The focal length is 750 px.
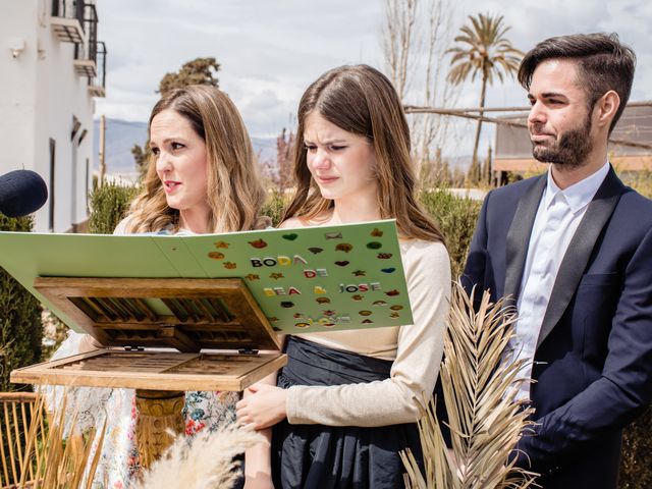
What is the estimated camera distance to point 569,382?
212 centimetres

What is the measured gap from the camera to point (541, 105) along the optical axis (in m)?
2.22

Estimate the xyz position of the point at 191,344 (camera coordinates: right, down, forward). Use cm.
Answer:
(-29, 21, 160)

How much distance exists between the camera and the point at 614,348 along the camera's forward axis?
2045 mm

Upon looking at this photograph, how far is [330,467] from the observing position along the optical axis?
1833 millimetres

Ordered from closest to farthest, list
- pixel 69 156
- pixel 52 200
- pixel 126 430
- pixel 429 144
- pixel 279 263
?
pixel 279 263 → pixel 126 430 → pixel 429 144 → pixel 52 200 → pixel 69 156

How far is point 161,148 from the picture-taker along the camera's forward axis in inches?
91.7

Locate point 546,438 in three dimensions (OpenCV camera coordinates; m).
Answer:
(0.61, 0.53, 2.07)

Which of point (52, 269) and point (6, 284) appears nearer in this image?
point (52, 269)

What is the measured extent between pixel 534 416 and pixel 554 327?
27cm

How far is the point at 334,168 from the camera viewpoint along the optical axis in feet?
6.39

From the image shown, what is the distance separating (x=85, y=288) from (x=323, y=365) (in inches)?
28.2

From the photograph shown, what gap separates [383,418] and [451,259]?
11.4 feet

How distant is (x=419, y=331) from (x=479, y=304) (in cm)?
61

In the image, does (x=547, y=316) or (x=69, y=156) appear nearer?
(x=547, y=316)

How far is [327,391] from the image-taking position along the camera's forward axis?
71.1 inches

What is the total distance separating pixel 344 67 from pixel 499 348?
95cm

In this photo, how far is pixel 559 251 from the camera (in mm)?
2223

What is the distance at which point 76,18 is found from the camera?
615 inches

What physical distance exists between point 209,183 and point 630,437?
259cm

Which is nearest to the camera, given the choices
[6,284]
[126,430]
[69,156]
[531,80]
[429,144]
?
[126,430]

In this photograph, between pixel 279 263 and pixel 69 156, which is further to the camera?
pixel 69 156

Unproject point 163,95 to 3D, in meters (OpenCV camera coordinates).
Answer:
(-0.54, -0.50, 2.50)
